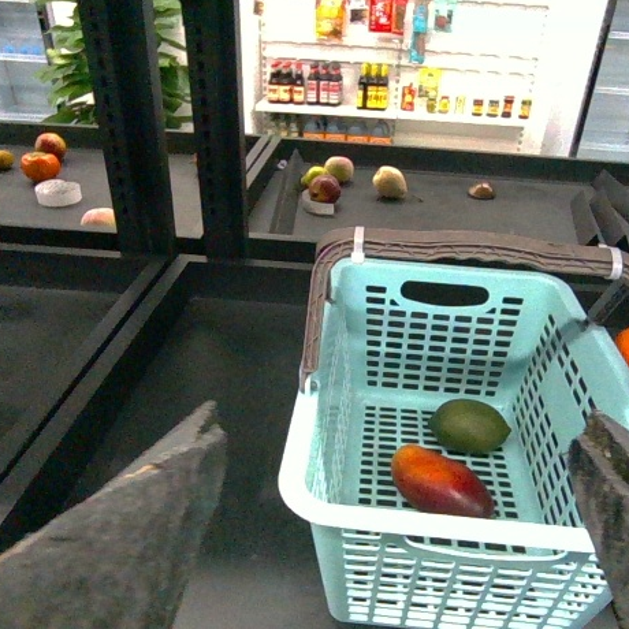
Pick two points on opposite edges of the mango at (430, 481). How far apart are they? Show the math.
Actual span: about 10.6 cm
Opposite edges: (391, 468), (494, 502)
Span in the image = sqrt((494 - 391)^2 + (502 - 468)^2) = 108 px
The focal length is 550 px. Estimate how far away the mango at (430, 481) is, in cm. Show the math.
Distance from the camera = focal length * actual span / span in the image = 550 * 10.6 / 108 = 54.0 cm
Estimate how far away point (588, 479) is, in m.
0.091
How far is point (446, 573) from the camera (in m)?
0.404
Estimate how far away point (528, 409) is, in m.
0.643
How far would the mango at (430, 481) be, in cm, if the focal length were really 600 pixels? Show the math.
Distance from the camera = focal length * actual span / span in the image = 600 * 10.6 / 108 = 58.9 cm
